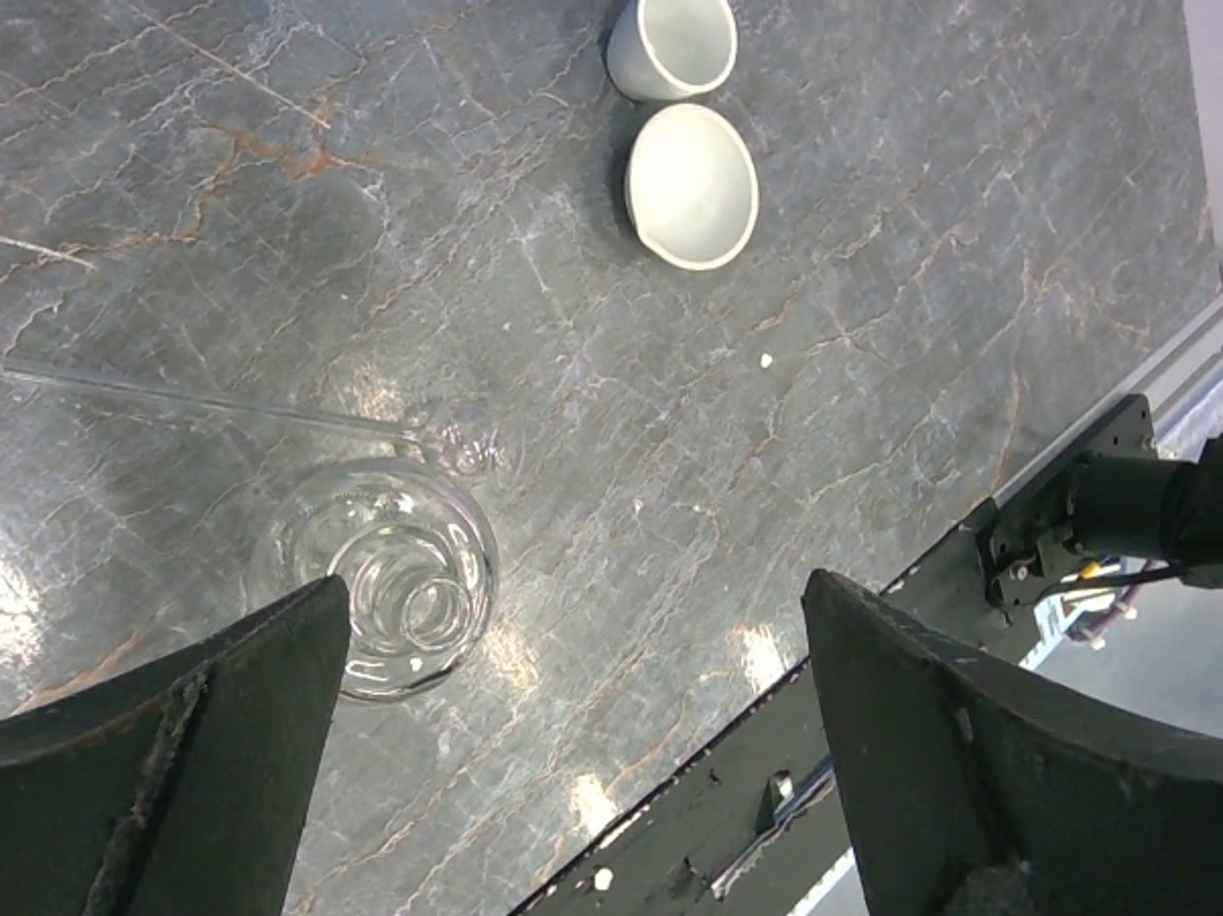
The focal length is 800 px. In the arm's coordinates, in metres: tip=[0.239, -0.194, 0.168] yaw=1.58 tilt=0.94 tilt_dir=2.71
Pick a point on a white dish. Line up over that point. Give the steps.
White dish: pixel (691, 181)
Going straight down, the gripper lands at: (360, 521)
Gap right in the picture ≈ 0.135 m
Gap up in the picture ≈ 0.137 m
Picture right, in the arm's axes = (cos(yaw), sin(yaw)) = (cos(1.58), sin(1.58)) = (-0.009, 1.000)
Picture up, in the arm's axes = (-sin(yaw), cos(yaw)) = (-1.000, -0.009)
Move = gap right × picture right + gap up × picture up = 0.135 × (-0.009, 1.000) + 0.137 × (-1.000, -0.009) = (-0.138, 0.134) m
New position = tip + move = (0.239, -0.194) + (-0.138, 0.134) = (0.101, -0.060) m
Length of the move = √((-0.138)² + 0.134²) = 0.192 m
Lined up already (within 0.02 m)? 0.192 ≥ 0.02, so no
